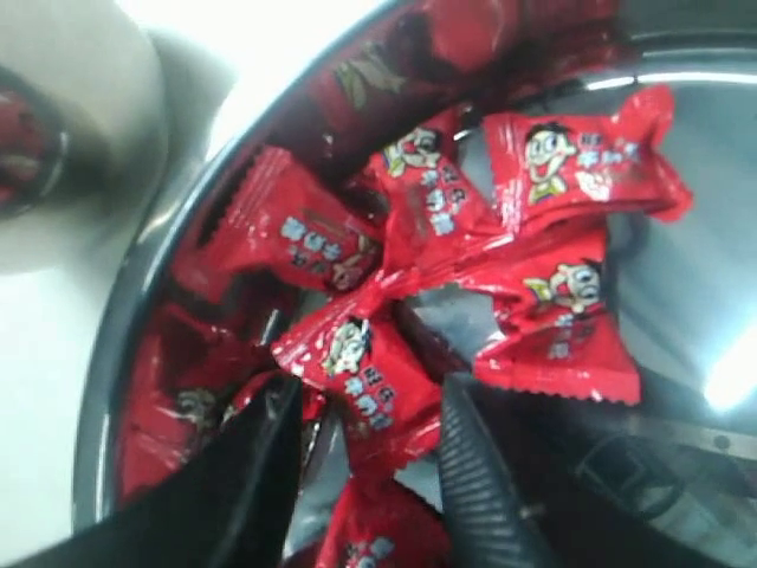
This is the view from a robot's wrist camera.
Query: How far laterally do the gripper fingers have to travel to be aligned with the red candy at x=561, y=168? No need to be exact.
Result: right by 0.03 m
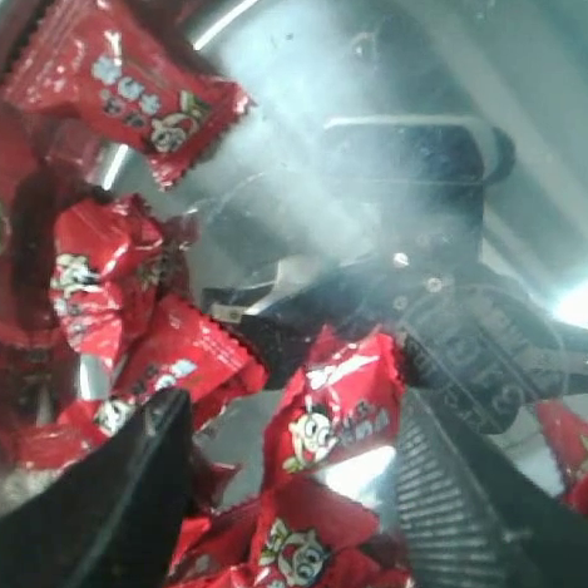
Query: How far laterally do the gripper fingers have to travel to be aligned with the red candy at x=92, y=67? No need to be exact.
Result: left by 0.04 m
